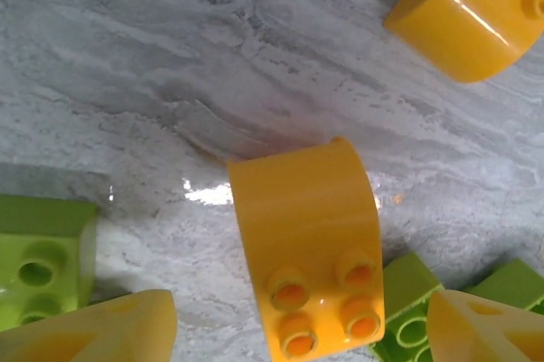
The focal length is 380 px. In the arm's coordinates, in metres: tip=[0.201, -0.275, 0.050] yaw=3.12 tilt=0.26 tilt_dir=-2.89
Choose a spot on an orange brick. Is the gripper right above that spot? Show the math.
Orange brick: pixel (310, 255)
Spot straight below the gripper: (300, 310)
Offset right in the picture ≈ 0.002 m
Offset up in the picture ≈ 0.018 m
Picture right, in the arm's axes = (cos(yaw), sin(yaw)) = (cos(3.12), sin(3.12)) = (-1.000, 0.022)
Picture up, in the arm's axes = (-sin(yaw), cos(yaw)) = (-0.022, -1.000)
Move = offset right × picture right + offset up × picture up = 0.002 × (-1.000, 0.022) + 0.018 × (-0.022, -1.000) = (-0.002, -0.018) m
Target = tip + move = (0.201, -0.275) + (-0.002, -0.018) = (0.199, -0.293) m
Length of the move = √((-0.002)² + (-0.018)²) = 0.018 m
Lined up (within 0.02 m)? 0.018 < 0.02, so yes
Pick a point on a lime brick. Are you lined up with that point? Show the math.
Lime brick: pixel (28, 265)
Spot straight below the gripper: (300, 310)
Offset right in the picture ≈ -0.064 m
Offset up in the picture ≈ 0.011 m
Picture right, in the arm's axes = (cos(yaw), sin(yaw)) = (cos(3.12), sin(3.12)) = (-1.000, 0.022)
Picture up, in the arm's axes = (-sin(yaw), cos(yaw)) = (-0.022, -1.000)
Move = offset right × picture right + offset up × picture up = -0.064 × (-1.000, 0.022) + 0.011 × (-0.022, -1.000) = (0.064, -0.012) m
Target = tip + move = (0.201, -0.275) + (0.064, -0.012) = (0.265, -0.287) m
Length of the move = √(0.064² + (-0.012)²) = 0.065 m
Lined up (within 0.02 m)? 0.065 ≥ 0.02, so no
